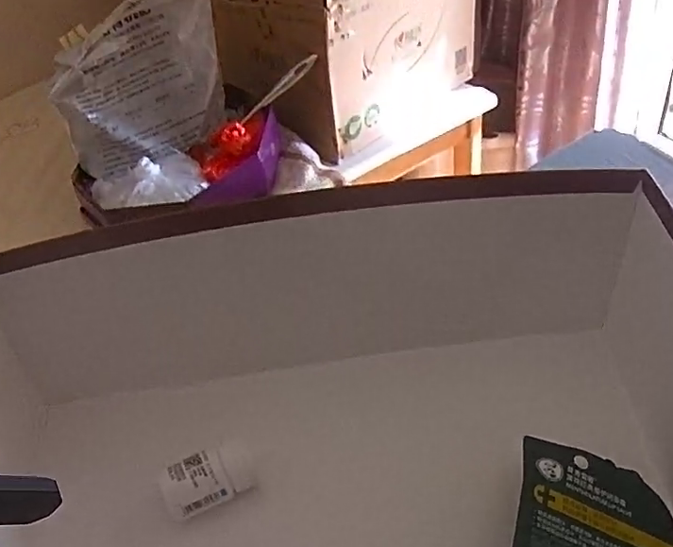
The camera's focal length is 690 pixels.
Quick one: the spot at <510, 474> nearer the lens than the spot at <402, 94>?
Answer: yes
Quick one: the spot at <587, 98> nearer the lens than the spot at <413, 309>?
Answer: no
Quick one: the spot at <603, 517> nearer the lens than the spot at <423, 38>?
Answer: yes
